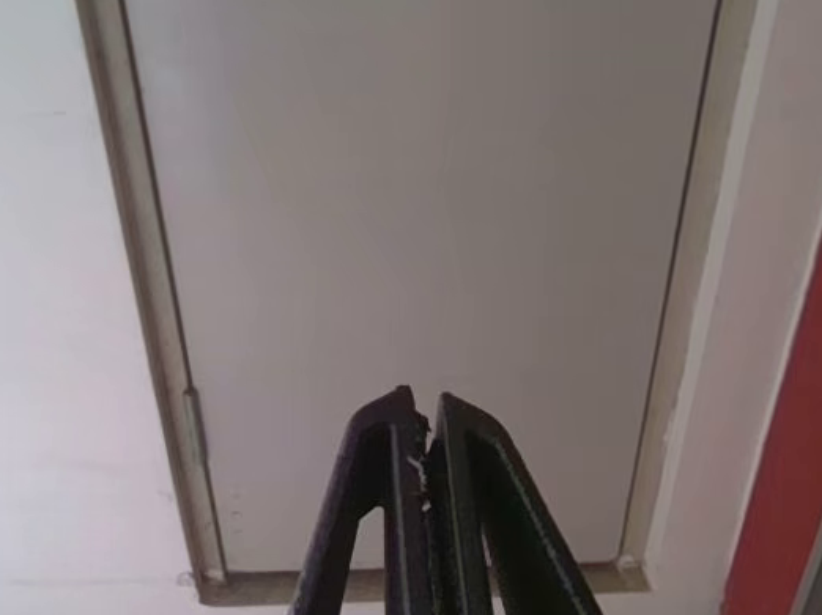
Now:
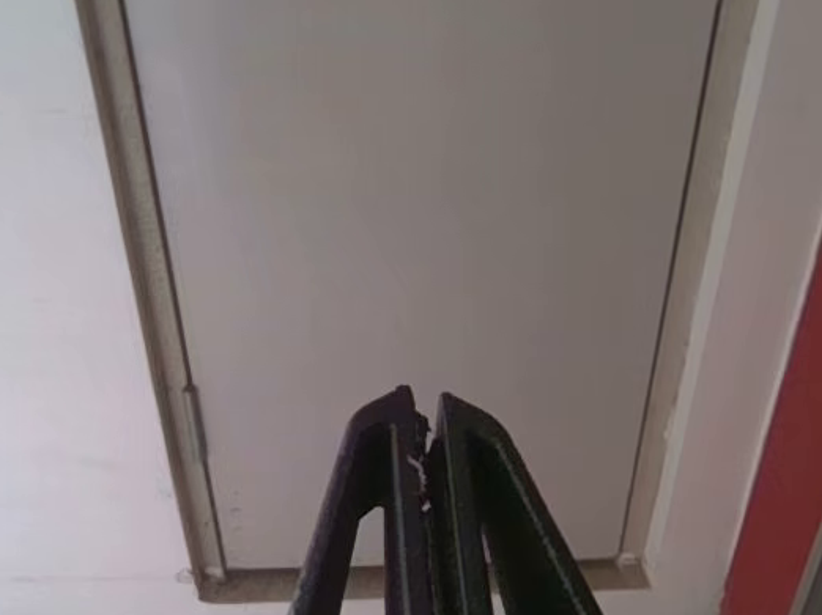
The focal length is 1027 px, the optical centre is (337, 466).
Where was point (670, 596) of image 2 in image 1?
[670, 599]
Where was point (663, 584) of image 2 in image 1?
[663, 587]
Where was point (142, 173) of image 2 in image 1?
[143, 177]
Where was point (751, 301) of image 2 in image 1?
[751, 304]
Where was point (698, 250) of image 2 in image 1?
[697, 254]
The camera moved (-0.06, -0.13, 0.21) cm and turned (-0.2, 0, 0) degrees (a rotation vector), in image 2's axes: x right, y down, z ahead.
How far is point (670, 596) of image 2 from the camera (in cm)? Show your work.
In image 1: (670, 599)
Lens distortion: small
Without the rotation = (670, 599) rotated by (0.2, 0, 0) degrees = (670, 595)
Parallax in y = 595 - 596 = -1 px, too small to triangulate
Depth by eye: about 129.2 cm
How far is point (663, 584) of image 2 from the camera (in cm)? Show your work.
In image 1: (663, 587)
Lens distortion: small
Without the rotation = (663, 587) rotated by (0.2, 0, 0) degrees = (663, 583)
Parallax in y = 583 - 584 = -1 px, too small to triangulate
Depth by eye: about 127.5 cm
